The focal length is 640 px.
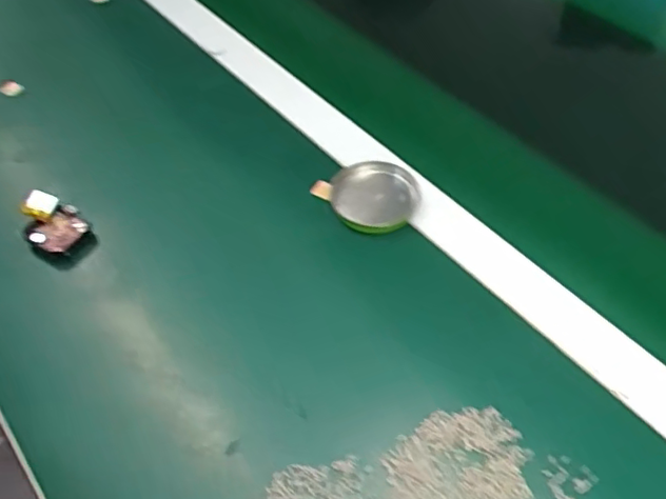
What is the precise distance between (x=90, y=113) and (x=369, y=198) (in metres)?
0.368

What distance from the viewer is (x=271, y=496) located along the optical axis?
0.360 metres

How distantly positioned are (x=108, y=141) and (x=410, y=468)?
1.668ft

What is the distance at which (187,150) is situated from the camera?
67.2 centimetres

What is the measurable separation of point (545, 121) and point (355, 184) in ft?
2.071

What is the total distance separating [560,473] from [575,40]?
0.687m

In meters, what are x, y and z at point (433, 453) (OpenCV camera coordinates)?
(0.058, 0.118, 0.373)

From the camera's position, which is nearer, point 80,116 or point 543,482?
point 543,482

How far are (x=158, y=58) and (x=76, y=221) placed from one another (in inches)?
8.84

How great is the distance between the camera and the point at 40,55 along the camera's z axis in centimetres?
65.6

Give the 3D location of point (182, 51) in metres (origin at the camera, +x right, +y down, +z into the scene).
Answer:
(-0.140, -0.186, 0.602)

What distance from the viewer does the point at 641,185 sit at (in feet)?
3.514

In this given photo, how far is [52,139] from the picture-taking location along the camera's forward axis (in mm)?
721

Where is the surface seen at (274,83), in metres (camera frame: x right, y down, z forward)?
(-0.058, -0.166, 0.643)

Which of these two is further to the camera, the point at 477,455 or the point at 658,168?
the point at 658,168

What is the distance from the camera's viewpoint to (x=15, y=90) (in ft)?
1.916

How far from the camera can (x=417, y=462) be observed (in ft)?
1.211

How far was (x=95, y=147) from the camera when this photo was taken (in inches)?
28.22

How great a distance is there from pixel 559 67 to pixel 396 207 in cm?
55.2

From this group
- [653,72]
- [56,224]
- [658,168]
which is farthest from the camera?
[658,168]

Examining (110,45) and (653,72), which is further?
(653,72)

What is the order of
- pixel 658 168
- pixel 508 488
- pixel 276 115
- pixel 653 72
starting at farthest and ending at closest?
pixel 658 168, pixel 653 72, pixel 276 115, pixel 508 488

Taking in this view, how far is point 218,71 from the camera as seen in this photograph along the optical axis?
58.9cm
